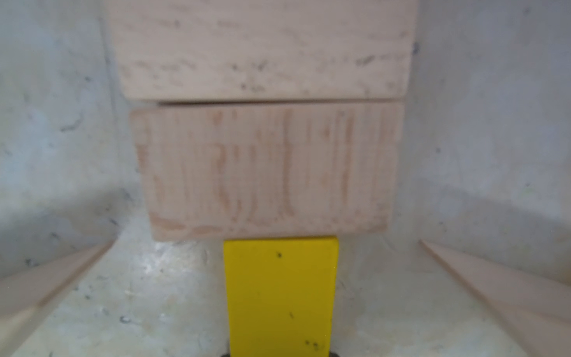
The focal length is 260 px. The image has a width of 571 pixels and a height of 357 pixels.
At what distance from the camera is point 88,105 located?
6.7 centimetres

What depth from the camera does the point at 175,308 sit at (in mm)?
83

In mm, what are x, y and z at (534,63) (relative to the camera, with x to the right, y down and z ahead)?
(63, -27, 70)

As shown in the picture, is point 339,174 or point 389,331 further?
point 389,331

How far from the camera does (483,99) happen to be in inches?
2.81

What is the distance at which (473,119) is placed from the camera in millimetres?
73

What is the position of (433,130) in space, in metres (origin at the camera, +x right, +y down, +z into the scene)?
(0.040, -0.012, 0.073)

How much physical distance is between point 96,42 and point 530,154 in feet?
0.38

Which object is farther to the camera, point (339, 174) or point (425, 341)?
point (425, 341)

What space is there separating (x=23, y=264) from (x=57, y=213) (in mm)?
21

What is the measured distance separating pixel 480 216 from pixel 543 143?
0.02 meters

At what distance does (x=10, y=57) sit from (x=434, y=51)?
0.333 ft

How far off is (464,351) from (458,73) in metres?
0.09

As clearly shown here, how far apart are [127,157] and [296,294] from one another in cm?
5.7

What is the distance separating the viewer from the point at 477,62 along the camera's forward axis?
0.07 m

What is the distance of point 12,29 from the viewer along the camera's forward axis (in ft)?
0.20

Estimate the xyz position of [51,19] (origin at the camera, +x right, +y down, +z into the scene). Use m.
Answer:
(-0.053, -0.034, 0.062)

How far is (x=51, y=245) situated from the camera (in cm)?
7.5

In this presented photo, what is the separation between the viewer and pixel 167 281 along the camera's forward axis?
81 millimetres

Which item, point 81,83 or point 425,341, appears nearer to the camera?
point 81,83

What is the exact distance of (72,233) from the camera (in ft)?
0.24
